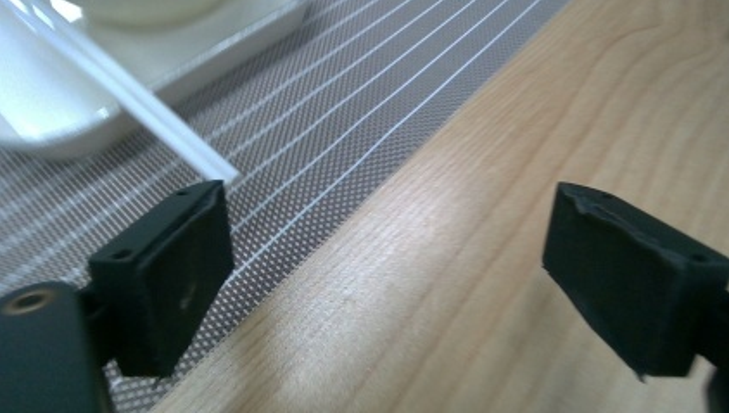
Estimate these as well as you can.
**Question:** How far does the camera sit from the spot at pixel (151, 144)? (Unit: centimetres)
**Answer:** 14.5 cm

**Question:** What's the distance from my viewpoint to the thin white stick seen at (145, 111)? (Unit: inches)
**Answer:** 4.8 in

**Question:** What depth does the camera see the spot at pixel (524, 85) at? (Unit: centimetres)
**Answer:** 16.6 cm

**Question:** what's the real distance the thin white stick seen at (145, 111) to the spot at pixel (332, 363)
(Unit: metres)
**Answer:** 0.099 m

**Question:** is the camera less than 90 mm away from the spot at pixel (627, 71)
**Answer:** No

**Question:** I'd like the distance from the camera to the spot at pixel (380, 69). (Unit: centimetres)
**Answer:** 16.8 cm

